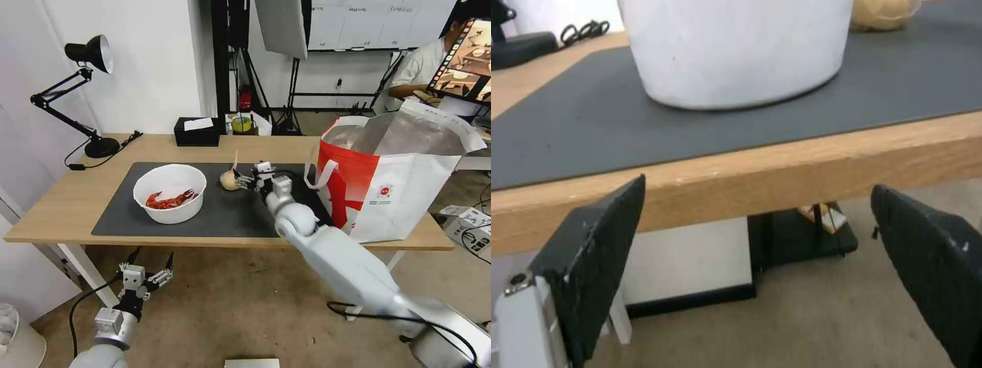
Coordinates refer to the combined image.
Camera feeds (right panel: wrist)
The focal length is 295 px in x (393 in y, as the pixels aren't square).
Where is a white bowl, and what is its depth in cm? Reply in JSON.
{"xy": [734, 35], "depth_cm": 20.5}
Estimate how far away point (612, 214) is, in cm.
10.2
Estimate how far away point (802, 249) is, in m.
1.199
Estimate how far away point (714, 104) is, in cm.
23.1
